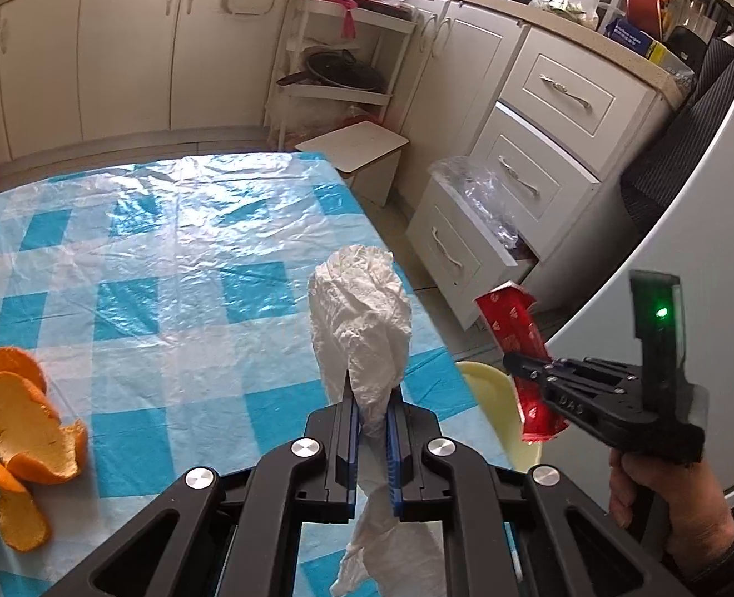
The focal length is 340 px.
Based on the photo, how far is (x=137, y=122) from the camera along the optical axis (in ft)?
3.047

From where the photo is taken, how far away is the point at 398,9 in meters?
0.766

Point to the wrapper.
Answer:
(512, 322)

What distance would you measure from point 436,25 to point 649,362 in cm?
105.1

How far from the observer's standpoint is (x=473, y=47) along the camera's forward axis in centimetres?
68.2

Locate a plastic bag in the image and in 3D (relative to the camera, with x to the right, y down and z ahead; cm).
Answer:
[480,192], at (25.3, -23.4, 70.8)

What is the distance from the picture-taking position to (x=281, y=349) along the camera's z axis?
0.237 meters

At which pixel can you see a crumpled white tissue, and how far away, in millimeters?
[362,322], 109 millimeters

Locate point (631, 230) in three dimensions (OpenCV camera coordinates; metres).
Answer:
(0.654, -0.166, 0.650)

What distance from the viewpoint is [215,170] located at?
1.132 ft

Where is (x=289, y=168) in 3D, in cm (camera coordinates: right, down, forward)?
(-9.3, -15.5, 38.4)

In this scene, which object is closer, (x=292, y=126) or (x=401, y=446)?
(x=401, y=446)

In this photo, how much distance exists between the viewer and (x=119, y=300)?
0.714 ft

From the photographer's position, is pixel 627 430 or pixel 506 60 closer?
pixel 627 430

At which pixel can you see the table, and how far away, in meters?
(155, 276), 0.242 meters

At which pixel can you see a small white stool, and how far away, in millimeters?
[357, 146], 859 millimeters

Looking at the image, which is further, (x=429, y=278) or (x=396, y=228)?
(x=396, y=228)

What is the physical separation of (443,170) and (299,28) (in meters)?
0.606

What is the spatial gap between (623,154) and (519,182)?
10.15 inches

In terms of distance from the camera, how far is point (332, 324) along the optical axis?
11.7 cm

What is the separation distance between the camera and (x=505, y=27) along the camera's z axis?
1.897 feet

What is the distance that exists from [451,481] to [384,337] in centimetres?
5.1
